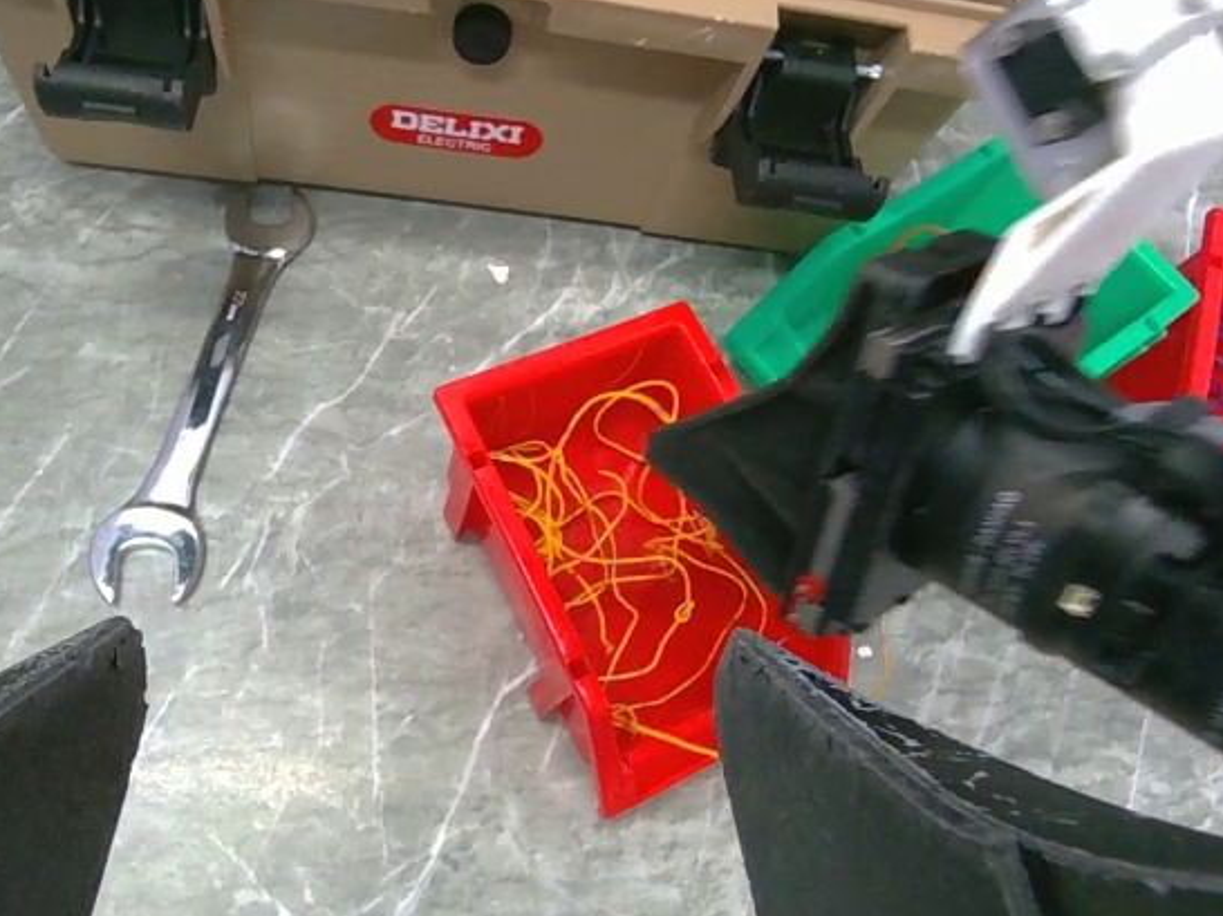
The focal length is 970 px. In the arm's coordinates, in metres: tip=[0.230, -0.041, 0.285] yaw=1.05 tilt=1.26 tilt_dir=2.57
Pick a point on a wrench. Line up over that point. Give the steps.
Wrench: at (153, 522)
Going straight down, the gripper lands at: (361, 802)
Gap right in the image ≈ -0.097 m
Gap up in the image ≈ 0.116 m
Image right, in the arm's axes = (cos(yaw), sin(yaw)) = (cos(1.05), sin(1.05)) = (0.498, 0.867)
Image up, in the arm's axes = (-sin(yaw), cos(yaw)) = (-0.867, 0.498)
Move = gap right × image right + gap up × image up = -0.097 × (0.498, 0.867) + 0.116 × (-0.867, 0.498) = (-0.149, -0.026) m
New position = tip + move = (0.230, -0.041) + (-0.149, -0.026) = (0.081, -0.067) m
Length of the move = √((-0.149)² + (-0.026)²) = 0.151 m
Lined up to begin with (within 0.02 m)? 0.151 ≥ 0.02, so no
